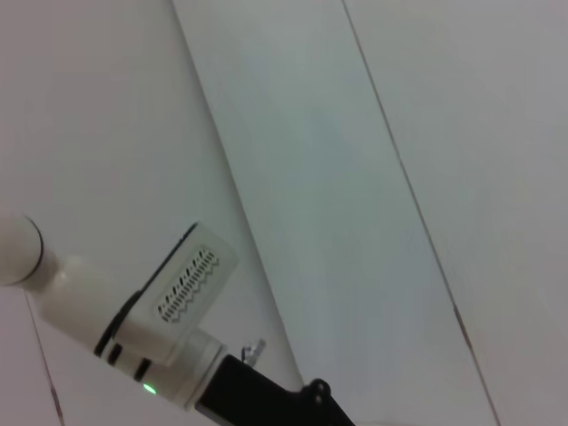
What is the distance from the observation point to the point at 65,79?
900 mm

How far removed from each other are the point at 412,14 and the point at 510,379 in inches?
15.57

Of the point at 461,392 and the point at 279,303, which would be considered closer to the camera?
the point at 461,392

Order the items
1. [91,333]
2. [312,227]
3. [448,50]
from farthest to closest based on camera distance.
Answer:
1. [312,227]
2. [448,50]
3. [91,333]

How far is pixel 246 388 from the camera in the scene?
422 millimetres

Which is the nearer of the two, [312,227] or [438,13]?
[438,13]

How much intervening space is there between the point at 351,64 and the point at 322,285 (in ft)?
1.07

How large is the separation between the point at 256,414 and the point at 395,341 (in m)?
0.34

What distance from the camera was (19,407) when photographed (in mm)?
764

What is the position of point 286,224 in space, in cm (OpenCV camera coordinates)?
(0.4, 1.8, 87.4)

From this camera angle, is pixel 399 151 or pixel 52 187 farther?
pixel 52 187

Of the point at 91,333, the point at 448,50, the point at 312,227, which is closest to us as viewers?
the point at 91,333

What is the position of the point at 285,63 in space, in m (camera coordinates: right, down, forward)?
(0.002, -0.213, 0.788)

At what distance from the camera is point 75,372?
2.653ft

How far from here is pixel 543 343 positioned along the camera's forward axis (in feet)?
1.74

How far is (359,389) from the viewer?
79.8 cm

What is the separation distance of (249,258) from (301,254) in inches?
5.93

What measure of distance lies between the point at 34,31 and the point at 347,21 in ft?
1.73

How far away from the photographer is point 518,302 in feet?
1.79

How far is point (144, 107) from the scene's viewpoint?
95.5 centimetres

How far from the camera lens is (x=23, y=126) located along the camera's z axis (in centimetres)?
85.7

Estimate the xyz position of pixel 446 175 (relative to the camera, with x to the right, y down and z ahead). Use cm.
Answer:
(17.4, -4.0, 58.7)

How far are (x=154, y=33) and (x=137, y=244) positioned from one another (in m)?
0.39
